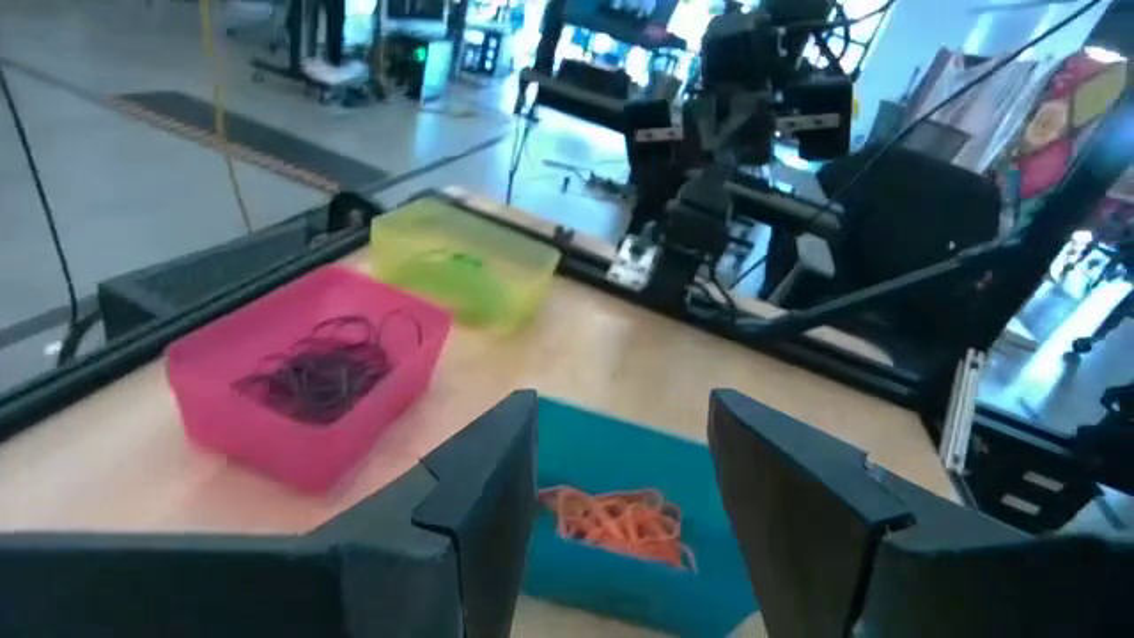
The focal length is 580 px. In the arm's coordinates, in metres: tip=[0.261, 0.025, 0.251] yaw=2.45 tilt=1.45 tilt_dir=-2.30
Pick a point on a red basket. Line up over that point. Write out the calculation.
Red basket: pixel (302, 452)
Going straight down, the gripper lands: below the image
Error right in the image: about -0.125 m
Error up in the image: about 0.190 m
Image right, in the arm's axes = (cos(yaw), sin(yaw)) = (cos(2.45), sin(2.45)) = (-0.770, 0.638)
Image up, in the arm's axes = (-sin(yaw), cos(yaw)) = (-0.638, -0.770)
Move = error right * image right + error up * image up = -0.125 * (-0.770, 0.638) + 0.190 * (-0.638, -0.770) = (-0.025, -0.226) m
Target = tip + move = (0.261, 0.025) + (-0.025, -0.226) = (0.236, -0.201) m
Length of the move = sqrt((-0.025)^2 + (-0.226)^2) = 0.227 m
Lined up before moving (within 0.02 m)? 0.227 >= 0.02, so no
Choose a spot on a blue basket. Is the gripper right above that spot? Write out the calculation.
Blue basket: pixel (605, 454)
Going straight down, the gripper lands: below the image
Error right in the image: about 0.077 m
Error up in the image: about 0.264 m
Image right, in the arm's axes = (cos(yaw), sin(yaw)) = (cos(2.45), sin(2.45)) = (-0.770, 0.638)
Image up, in the arm's axes = (-sin(yaw), cos(yaw)) = (-0.638, -0.770)
Move = error right * image right + error up * image up = 0.077 * (-0.770, 0.638) + 0.264 * (-0.638, -0.770) = (-0.228, -0.154) m
Target = tip + move = (0.261, 0.025) + (-0.228, -0.154) = (0.033, -0.129) m
Length of the move = sqrt((-0.228)^2 + (-0.154)^2) = 0.275 m
Lined up (within 0.02 m)? 0.275 >= 0.02, so no
